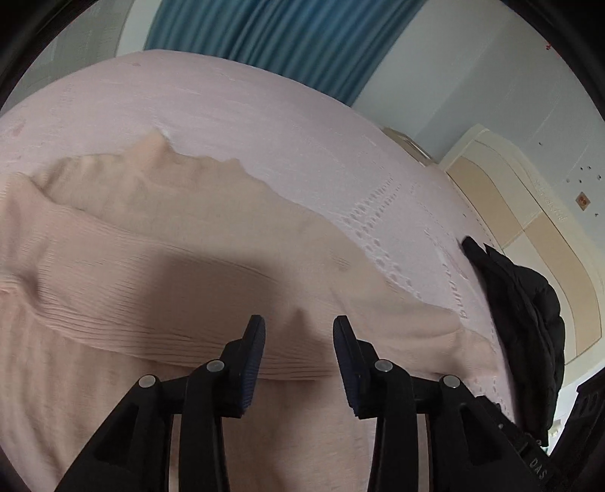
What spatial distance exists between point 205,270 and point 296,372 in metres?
0.104

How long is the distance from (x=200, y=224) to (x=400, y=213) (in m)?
0.405

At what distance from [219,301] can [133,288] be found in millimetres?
67

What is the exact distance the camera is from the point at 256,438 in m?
0.117

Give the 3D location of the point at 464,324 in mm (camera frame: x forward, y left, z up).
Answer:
(336, -302, -112)

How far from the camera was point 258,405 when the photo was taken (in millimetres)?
132

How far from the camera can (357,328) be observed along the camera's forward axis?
0.217m

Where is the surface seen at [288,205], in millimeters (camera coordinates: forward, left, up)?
(277, 13, 70)

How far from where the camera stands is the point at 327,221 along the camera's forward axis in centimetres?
29.4

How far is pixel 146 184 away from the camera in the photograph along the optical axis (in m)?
0.185

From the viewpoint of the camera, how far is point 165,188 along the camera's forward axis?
0.201 m

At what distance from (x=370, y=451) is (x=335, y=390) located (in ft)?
0.229

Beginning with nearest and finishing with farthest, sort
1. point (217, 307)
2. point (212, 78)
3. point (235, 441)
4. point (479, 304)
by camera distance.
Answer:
point (235, 441), point (217, 307), point (479, 304), point (212, 78)

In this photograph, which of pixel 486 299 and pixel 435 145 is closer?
pixel 486 299

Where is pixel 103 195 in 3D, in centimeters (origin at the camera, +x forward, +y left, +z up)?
(15.8, 18.8, 6.5)

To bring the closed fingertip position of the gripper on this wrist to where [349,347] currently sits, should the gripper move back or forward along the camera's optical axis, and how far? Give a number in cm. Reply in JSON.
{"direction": "back", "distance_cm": 3.9}

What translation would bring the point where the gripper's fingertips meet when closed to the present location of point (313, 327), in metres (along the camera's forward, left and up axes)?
(0.059, -0.012, -0.019)

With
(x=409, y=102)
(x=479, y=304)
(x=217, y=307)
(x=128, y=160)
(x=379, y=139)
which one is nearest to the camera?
(x=217, y=307)

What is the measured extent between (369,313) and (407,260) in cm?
16.2

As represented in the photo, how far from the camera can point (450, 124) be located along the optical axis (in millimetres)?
1488

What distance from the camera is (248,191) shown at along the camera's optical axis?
25.9 centimetres

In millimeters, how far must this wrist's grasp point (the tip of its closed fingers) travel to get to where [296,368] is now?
51

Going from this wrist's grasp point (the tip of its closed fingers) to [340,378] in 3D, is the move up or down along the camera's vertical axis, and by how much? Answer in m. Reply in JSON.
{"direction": "down", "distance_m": 0.058}

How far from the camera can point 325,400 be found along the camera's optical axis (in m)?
0.154

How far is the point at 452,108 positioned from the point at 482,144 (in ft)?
2.289

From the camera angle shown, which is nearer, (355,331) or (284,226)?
(355,331)

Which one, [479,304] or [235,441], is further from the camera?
[479,304]
